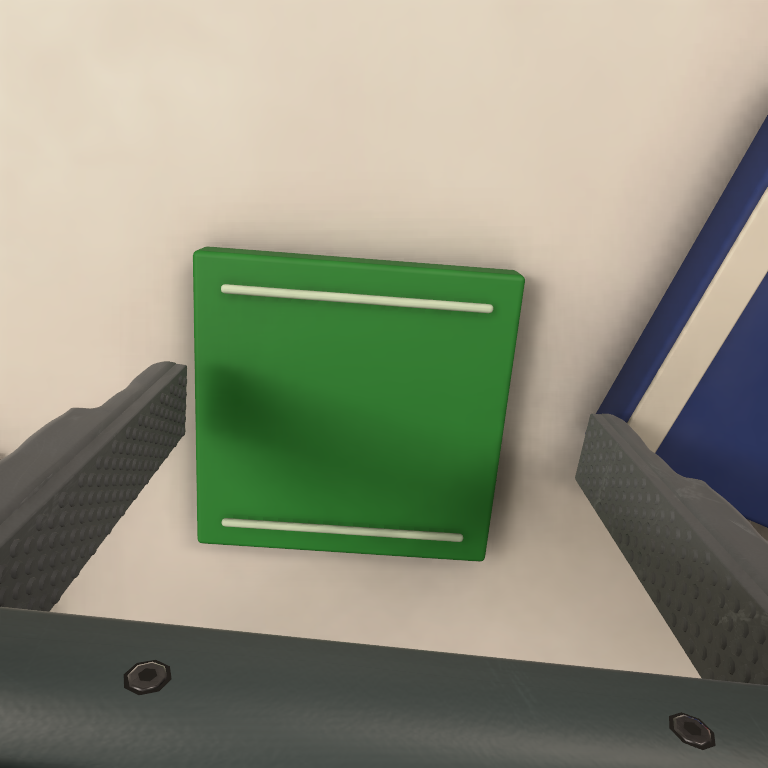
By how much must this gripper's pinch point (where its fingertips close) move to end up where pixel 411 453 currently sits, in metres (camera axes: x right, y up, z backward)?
(0.009, -0.012, -0.022)

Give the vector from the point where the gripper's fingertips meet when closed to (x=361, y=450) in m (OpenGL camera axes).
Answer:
(-0.009, -0.011, -0.022)

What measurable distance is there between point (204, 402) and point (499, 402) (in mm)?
103

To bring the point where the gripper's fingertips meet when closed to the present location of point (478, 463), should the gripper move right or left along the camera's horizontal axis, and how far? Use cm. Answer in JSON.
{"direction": "right", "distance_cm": 3.3}

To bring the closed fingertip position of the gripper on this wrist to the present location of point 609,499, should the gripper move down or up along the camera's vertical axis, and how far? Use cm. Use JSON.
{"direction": "down", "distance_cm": 2.0}

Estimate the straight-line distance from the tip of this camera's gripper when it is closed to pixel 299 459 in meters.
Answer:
0.042

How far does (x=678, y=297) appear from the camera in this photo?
215 mm

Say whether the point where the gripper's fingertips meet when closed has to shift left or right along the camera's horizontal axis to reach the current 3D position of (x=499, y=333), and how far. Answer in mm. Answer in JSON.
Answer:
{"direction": "right", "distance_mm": 38}

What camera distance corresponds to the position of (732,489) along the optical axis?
0.226m

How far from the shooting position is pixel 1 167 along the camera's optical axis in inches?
8.43

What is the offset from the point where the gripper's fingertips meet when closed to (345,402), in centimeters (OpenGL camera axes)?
(-1.4, 0.6, -1.6)

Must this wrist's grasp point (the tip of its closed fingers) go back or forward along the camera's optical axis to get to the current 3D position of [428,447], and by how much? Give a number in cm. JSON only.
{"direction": "forward", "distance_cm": 2.2}

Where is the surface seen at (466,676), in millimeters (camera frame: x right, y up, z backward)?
(9, -33, -73)

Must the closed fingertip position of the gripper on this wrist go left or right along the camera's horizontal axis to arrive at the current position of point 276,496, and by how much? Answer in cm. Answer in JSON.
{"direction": "left", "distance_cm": 4.0}

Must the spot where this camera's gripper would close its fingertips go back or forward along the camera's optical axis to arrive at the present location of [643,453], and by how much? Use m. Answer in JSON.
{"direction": "back", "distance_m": 0.032}

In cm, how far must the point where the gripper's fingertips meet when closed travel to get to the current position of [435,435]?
2.7

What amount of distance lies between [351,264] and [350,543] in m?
0.104

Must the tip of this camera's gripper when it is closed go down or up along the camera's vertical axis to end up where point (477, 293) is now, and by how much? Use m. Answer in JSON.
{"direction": "up", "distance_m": 0.043}

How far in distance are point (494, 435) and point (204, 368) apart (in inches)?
4.10

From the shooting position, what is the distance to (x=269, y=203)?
218 millimetres
